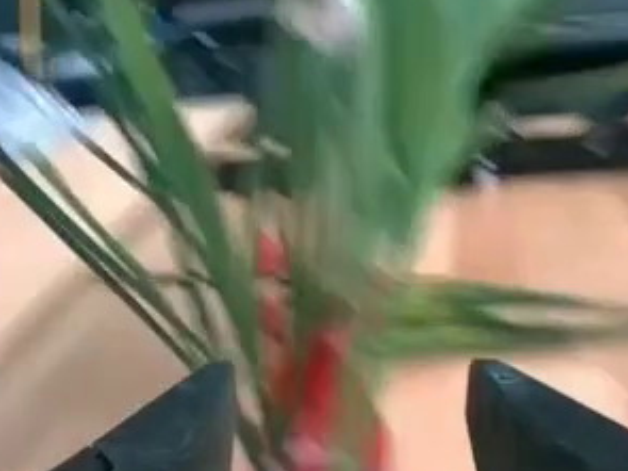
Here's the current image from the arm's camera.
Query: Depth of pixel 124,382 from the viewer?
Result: 0.46 m
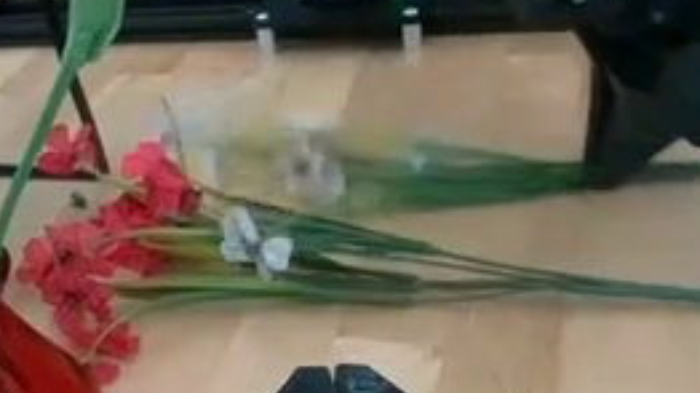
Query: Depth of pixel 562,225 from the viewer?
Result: 0.44 m
